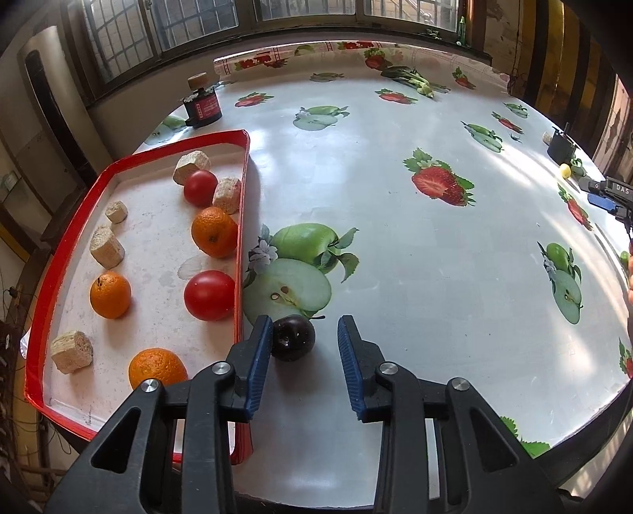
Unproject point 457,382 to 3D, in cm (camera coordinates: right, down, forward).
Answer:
(5.3, 4.3, 6.5)

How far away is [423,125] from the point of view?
0.284 meters

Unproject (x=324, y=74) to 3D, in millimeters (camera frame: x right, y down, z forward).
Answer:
(49, -450, 468)

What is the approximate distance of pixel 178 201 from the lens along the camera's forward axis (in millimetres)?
218

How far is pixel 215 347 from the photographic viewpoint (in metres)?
0.136

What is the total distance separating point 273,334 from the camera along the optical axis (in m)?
0.124

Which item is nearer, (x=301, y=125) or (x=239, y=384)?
(x=239, y=384)

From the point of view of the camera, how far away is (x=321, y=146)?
26.1 centimetres

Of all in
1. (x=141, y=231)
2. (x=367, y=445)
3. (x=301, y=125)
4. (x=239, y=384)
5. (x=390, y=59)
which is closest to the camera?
(x=239, y=384)

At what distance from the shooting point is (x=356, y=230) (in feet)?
0.609

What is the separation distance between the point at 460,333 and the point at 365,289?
73 mm

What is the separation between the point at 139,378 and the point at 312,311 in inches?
4.44

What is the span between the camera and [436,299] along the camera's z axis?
5.80 inches

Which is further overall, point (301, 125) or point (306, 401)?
point (301, 125)

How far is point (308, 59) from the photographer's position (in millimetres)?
460

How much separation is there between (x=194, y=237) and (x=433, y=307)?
16.8 cm

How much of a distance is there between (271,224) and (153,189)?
0.160 metres

